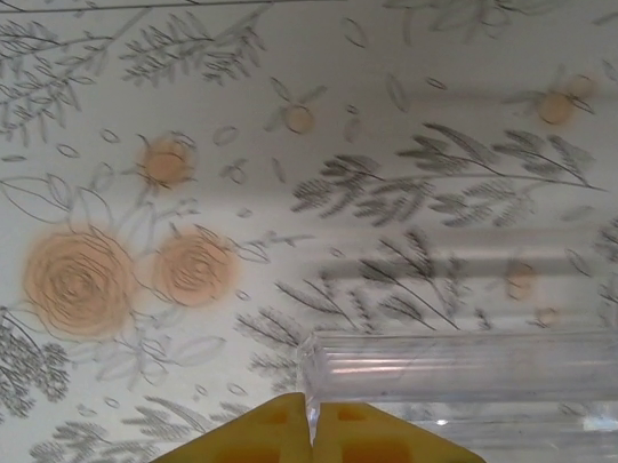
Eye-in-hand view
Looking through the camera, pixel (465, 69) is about 0.154m away.
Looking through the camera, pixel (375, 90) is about 0.154m away.
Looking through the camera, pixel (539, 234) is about 0.163m away.
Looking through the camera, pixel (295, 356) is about 0.166m away.
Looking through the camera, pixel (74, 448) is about 0.168m away.
